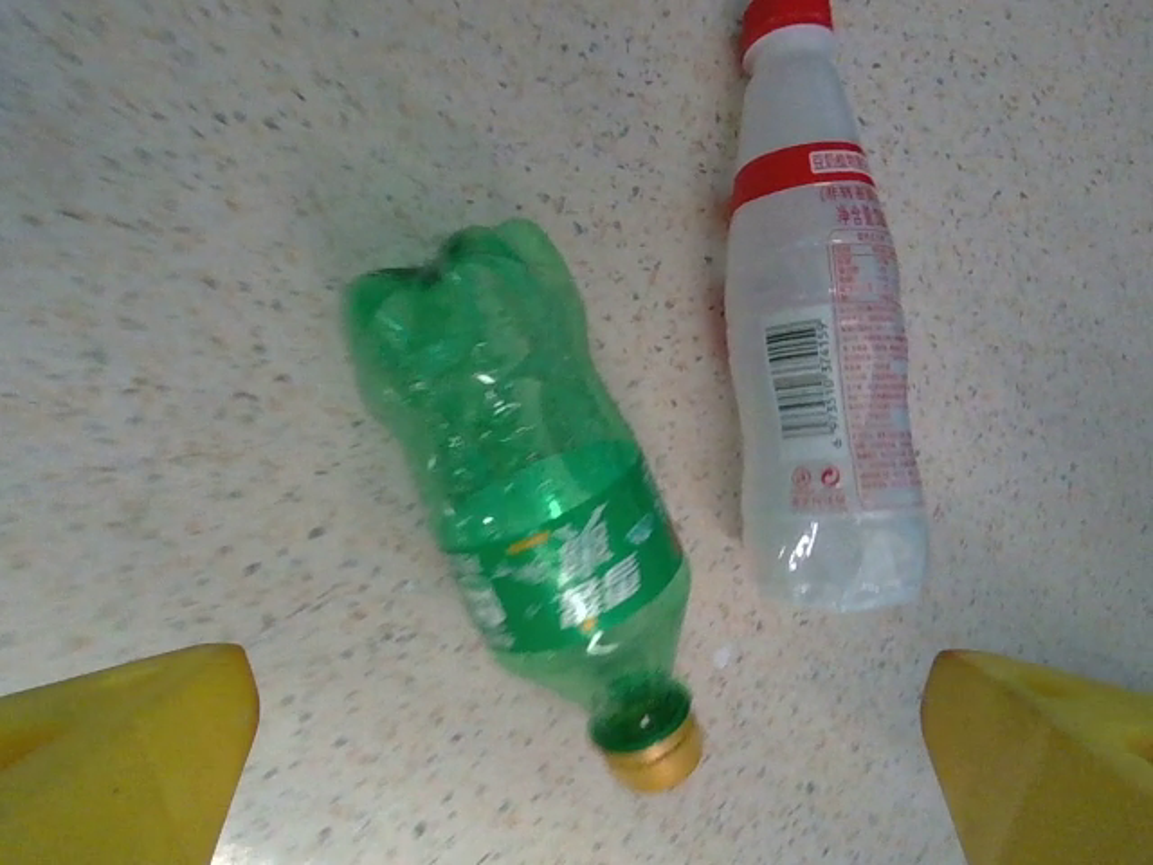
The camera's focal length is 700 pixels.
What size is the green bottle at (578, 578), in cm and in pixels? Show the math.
Actual size ≈ 15.6 cm
Opposite edges: (432, 262), (674, 785)
Size in pixels = √((674 - 432)² + (785 - 262)²) = 576 px
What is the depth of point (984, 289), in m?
0.31
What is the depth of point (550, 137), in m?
0.22
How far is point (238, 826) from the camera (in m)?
0.19
